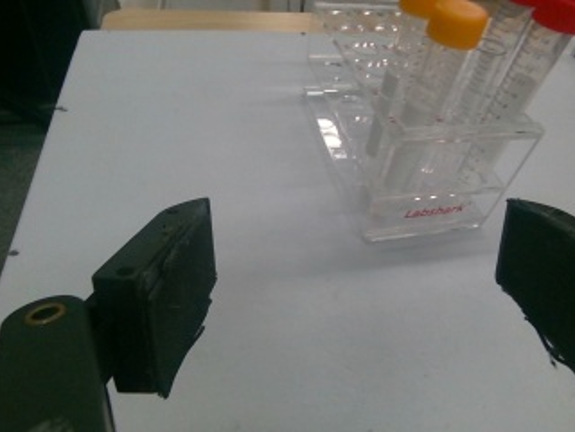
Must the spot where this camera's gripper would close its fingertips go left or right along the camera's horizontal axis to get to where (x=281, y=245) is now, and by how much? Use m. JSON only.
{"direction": "left", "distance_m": 0.021}

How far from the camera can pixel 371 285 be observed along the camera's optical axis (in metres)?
0.20

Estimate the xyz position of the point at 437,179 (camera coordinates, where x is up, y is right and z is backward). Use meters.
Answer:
(0.019, 0.079, -0.200)

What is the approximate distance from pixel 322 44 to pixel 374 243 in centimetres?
24.6

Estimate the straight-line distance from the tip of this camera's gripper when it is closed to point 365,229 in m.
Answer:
0.11

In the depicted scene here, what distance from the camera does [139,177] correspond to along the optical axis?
24.1 cm

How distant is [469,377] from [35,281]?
0.671 feet

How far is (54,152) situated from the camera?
25.2 centimetres

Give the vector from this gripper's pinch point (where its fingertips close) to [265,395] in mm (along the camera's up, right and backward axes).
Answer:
(-71, -27, -50)

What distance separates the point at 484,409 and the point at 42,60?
1.41 metres

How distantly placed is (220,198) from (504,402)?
0.580 feet

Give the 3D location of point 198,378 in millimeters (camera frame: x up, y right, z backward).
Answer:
(-67, -36, -163)

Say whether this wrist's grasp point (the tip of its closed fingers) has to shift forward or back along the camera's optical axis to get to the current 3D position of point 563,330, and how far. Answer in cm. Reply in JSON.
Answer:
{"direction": "back", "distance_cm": 3.6}

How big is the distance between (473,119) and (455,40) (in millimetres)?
56

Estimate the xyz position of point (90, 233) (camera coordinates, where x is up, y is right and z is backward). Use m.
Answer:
(-0.009, -0.102, -0.210)

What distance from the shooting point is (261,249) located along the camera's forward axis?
0.21 meters

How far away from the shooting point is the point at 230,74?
1.078 feet

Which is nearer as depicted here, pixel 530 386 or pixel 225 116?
pixel 530 386

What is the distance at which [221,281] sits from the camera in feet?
0.64

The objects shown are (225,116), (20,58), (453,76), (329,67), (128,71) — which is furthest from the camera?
(20,58)

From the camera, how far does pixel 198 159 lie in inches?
10.05

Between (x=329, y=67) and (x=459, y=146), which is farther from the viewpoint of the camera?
(x=329, y=67)

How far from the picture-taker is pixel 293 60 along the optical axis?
354mm

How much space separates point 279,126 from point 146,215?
116 millimetres

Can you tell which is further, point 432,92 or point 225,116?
point 225,116

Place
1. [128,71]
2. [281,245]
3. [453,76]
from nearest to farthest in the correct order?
[453,76], [281,245], [128,71]

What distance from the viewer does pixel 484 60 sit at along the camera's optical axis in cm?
18.5
